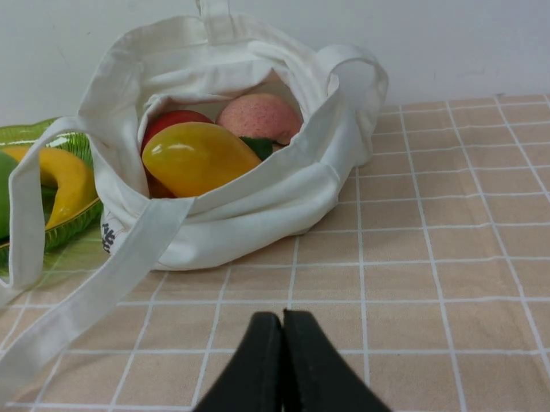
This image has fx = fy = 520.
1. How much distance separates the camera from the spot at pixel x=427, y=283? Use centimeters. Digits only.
35
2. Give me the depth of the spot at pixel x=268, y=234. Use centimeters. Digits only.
35
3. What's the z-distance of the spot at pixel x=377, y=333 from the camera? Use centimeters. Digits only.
32
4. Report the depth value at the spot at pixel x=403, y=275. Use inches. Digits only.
14
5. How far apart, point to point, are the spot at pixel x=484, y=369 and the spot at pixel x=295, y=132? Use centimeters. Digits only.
25
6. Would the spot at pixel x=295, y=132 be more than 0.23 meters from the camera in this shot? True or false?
true
